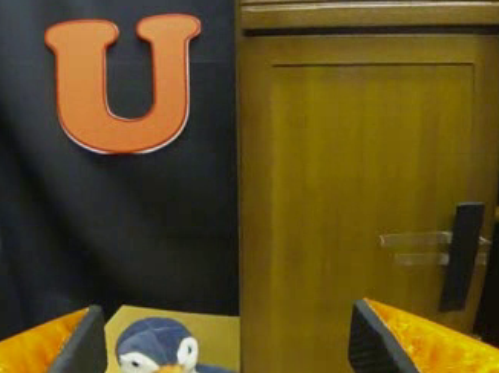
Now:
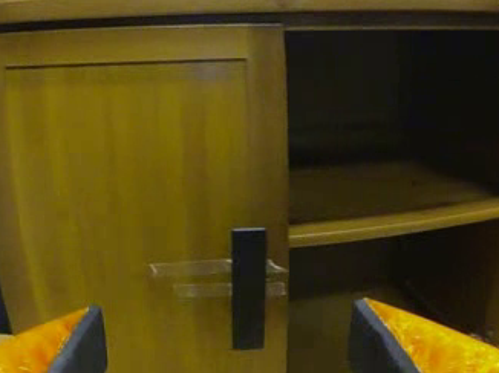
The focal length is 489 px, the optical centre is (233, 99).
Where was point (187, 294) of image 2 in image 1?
[405, 262]
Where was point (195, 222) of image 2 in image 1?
[422, 200]
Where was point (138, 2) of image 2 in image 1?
[389, 14]
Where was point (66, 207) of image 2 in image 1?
[316, 185]
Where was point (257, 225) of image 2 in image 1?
[478, 201]
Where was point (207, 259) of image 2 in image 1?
[428, 231]
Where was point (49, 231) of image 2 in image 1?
[298, 206]
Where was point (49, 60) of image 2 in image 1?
[313, 60]
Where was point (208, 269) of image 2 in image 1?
[428, 240]
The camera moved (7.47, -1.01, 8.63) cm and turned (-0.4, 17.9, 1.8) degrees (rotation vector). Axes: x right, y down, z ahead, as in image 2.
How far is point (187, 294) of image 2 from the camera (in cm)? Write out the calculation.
In image 1: (405, 262)
Lens distortion: too large to triangulate
Depth by eye: about 39.8 cm
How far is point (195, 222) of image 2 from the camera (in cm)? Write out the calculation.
In image 1: (422, 200)
Lens distortion: too large to triangulate
Depth by eye: about 39.1 cm
